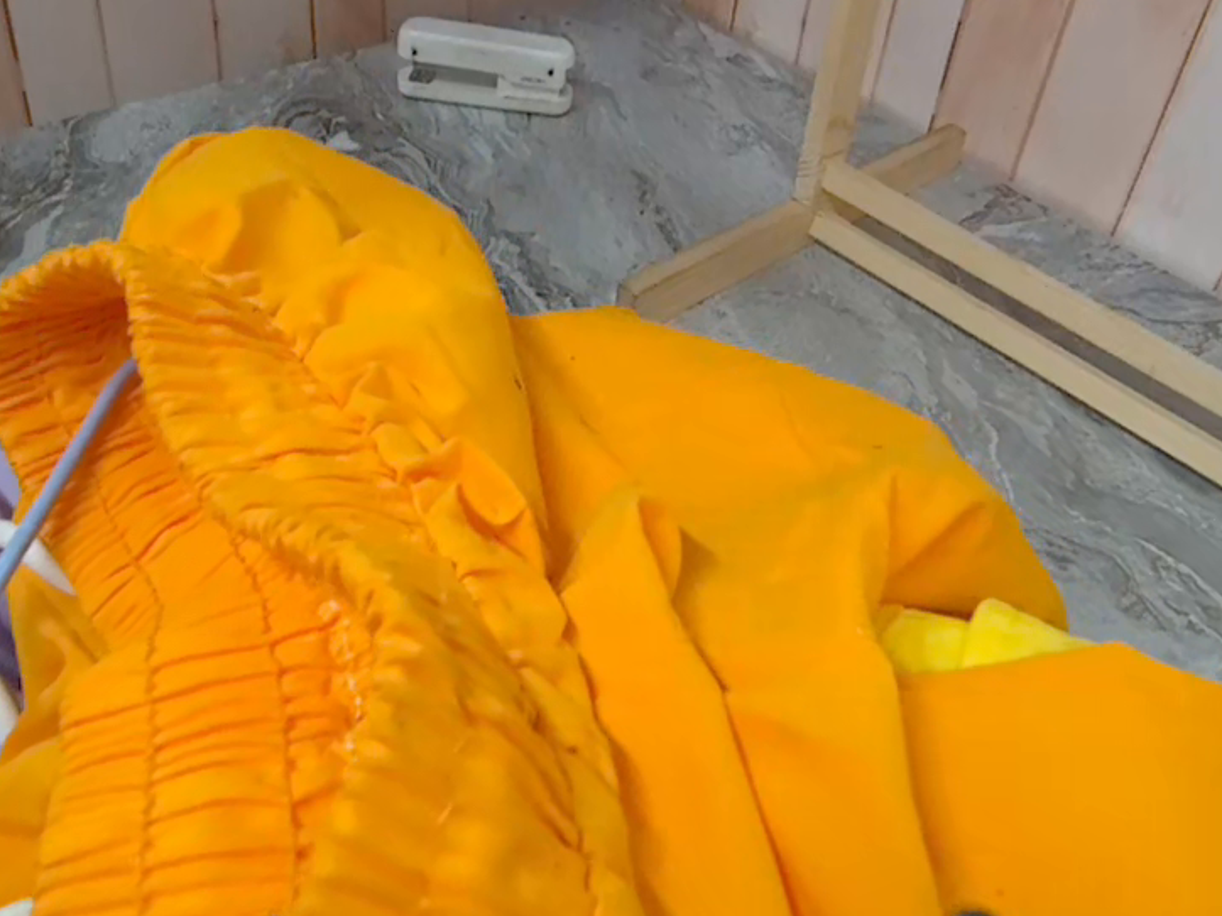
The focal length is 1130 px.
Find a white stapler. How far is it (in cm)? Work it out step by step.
Position in the image: (463, 61)
Edges: (398, 55), (567, 76)
Apparent size = √((567 − 398)² + (76 − 55)²) = 170 px
Physical size ≈ 10.2 cm
Distance = focal length × physical size / apparent size = 1130 × 10.2 / 170 = 67.8 cm
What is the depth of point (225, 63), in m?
0.739
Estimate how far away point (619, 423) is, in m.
0.288
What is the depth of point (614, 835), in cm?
16.0
